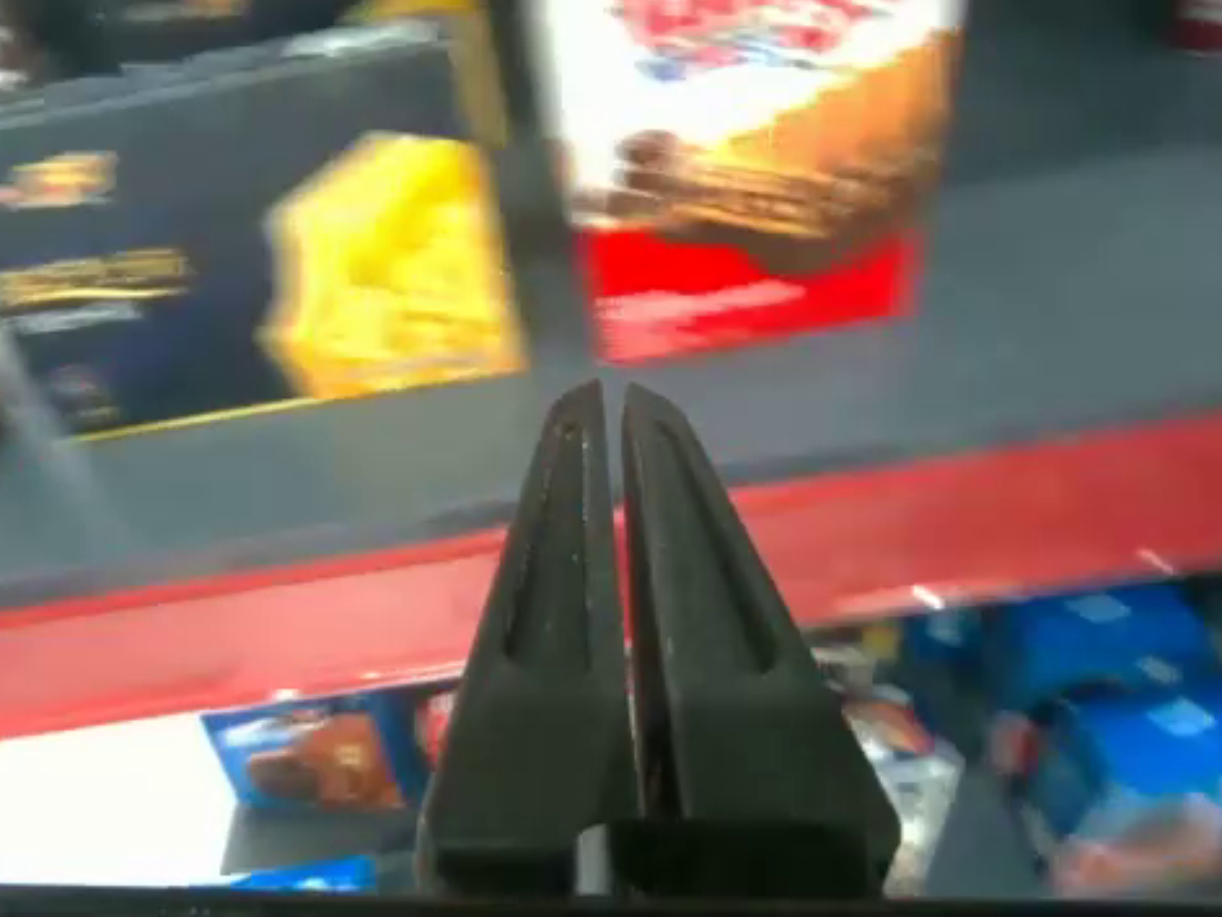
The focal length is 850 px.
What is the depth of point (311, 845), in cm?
60.1
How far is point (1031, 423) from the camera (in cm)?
23.3
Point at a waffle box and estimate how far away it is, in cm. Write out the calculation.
Position in the image: (216, 221)
Endpoints: (177, 71), (245, 414)
Apparent span = sqrt((245 - 177)^2 + (414 - 71)^2) = 350 px
Physical span ≈ 10.8 cm
Distance = focal length * physical span / apparent span = 850 * 10.8 / 350 = 26.2 cm
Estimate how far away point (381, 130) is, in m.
0.23
